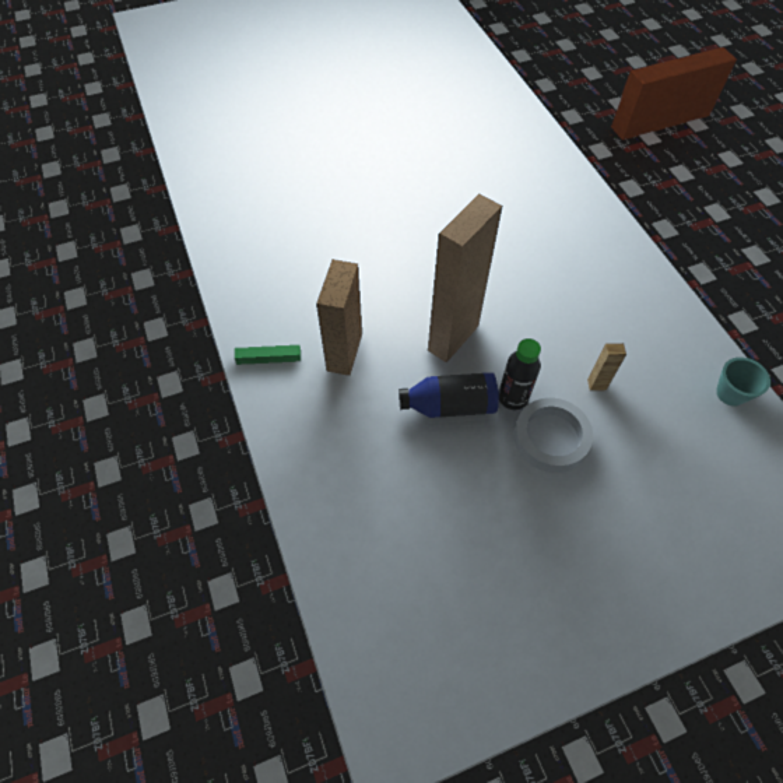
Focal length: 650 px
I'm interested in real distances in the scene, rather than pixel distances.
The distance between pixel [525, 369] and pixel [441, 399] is 11.8 cm.
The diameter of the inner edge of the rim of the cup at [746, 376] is 5.5 cm.
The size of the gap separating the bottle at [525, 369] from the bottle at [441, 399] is 1.1 cm.
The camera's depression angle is 59°.
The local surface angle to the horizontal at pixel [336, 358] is 90°.
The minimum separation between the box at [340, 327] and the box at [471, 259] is 10.2 cm.
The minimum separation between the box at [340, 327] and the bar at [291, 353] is 4.1 cm.
